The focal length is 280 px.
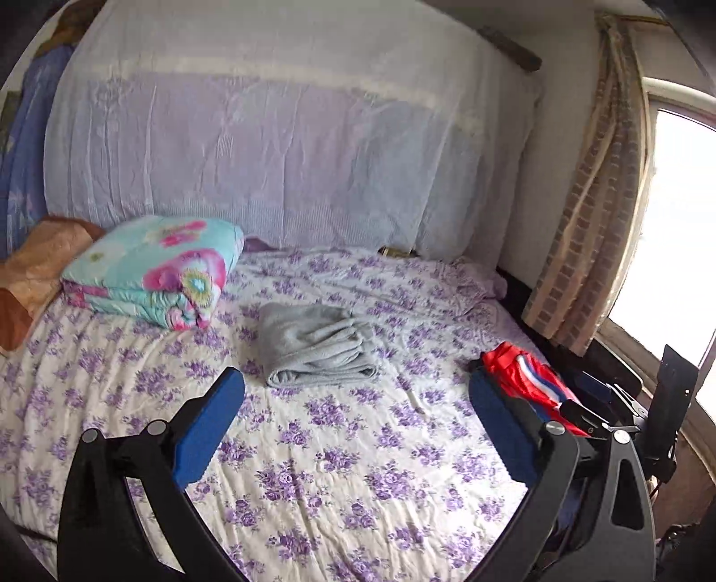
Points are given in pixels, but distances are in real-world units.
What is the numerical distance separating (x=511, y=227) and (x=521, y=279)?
23.2 centimetres

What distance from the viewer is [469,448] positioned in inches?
17.25

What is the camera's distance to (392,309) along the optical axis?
84.0 centimetres

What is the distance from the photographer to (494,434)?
8.3 cm

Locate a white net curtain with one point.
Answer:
(278, 148)

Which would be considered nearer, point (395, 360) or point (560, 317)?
point (395, 360)

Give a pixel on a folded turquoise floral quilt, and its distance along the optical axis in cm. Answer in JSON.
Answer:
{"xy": [157, 269], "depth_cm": 48.5}

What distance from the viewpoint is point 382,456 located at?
1.297ft

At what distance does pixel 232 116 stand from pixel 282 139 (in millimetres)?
184

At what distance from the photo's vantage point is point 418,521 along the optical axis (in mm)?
292

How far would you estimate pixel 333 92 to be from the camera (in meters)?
0.704

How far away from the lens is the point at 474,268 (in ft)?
3.300

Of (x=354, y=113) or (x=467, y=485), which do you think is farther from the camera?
(x=354, y=113)

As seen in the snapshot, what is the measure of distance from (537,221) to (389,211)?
0.651 m

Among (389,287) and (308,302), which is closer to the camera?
(308,302)

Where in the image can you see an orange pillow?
(40, 269)

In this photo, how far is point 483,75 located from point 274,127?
845 millimetres

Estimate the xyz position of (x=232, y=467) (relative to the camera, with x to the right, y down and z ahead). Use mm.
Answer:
(-178, 249, 308)

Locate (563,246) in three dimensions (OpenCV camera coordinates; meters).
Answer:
(0.672, -0.154, 0.696)

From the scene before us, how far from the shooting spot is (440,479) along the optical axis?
1.211ft
